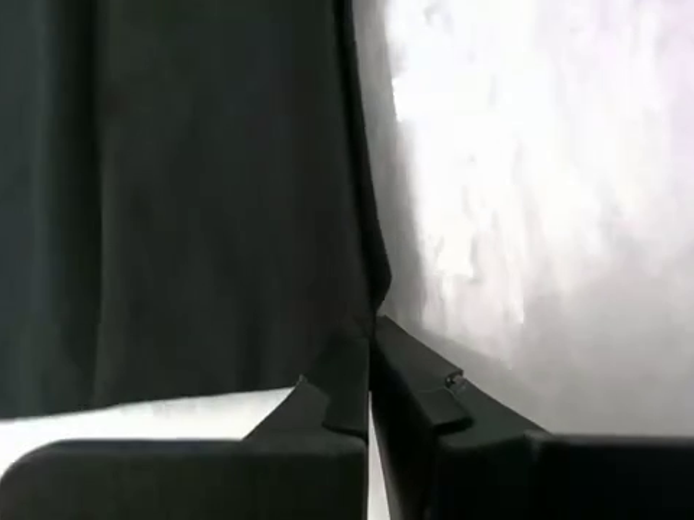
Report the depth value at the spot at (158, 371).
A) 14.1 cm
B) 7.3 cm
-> A
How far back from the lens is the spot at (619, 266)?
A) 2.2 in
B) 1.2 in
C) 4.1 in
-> C
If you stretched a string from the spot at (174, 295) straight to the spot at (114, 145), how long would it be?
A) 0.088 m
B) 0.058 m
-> B
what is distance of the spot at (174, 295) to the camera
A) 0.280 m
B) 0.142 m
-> B
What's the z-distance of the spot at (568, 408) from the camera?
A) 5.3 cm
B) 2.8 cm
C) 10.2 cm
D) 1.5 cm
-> C
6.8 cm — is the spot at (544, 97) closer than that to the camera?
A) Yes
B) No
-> B
